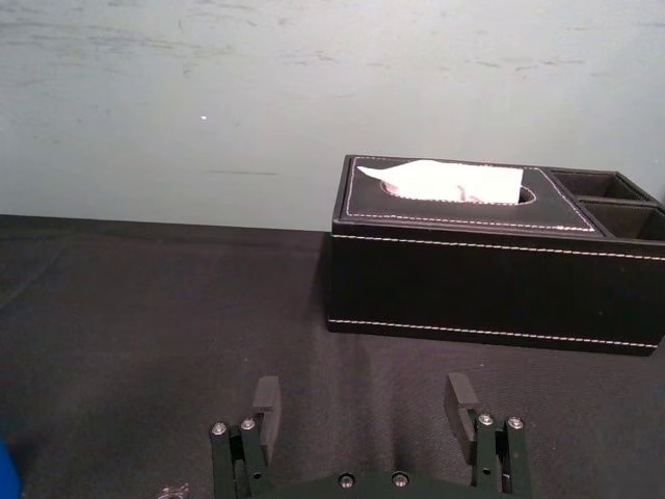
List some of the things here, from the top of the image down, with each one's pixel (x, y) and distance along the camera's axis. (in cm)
1. white tissue: [430, 180]; 30.9 cm
2. black leather tissue box: [579, 263]; 26.0 cm

